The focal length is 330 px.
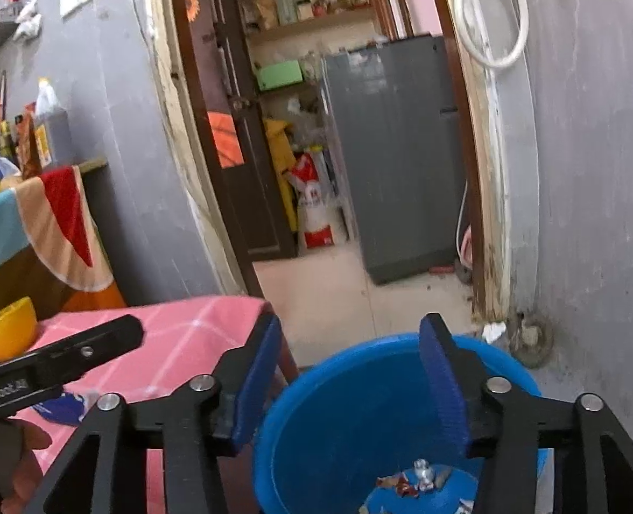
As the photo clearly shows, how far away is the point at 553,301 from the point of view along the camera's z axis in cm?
70.1

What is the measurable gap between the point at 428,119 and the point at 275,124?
822 mm

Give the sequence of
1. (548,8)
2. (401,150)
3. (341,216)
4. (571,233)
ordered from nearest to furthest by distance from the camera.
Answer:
(548,8), (571,233), (401,150), (341,216)

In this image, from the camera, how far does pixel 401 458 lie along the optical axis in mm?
436

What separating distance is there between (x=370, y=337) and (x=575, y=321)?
2.015 feet

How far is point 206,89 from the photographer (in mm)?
1370

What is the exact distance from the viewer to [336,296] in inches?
50.47

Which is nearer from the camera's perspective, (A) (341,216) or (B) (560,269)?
(B) (560,269)

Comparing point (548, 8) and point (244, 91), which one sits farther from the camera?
point (244, 91)

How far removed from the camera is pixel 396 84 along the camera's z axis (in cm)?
94.6

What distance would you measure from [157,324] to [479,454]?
40.1cm

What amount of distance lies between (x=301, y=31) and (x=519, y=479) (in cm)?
213.0

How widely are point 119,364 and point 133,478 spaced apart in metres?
0.33

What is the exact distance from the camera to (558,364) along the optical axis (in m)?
0.66

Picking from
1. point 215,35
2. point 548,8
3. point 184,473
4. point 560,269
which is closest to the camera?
point 184,473

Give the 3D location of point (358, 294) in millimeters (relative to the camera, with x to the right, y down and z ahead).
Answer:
(160, 145, 1256)

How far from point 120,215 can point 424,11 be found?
57.66 inches

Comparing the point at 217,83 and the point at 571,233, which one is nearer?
the point at 571,233

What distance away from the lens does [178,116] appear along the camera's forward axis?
0.68m

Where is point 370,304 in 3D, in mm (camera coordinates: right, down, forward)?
(192, 173, 1183)

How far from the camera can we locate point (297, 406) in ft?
1.11

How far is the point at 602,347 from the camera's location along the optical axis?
0.49 metres

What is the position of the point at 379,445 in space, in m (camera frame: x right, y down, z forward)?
(0.086, 0.277, 0.422)
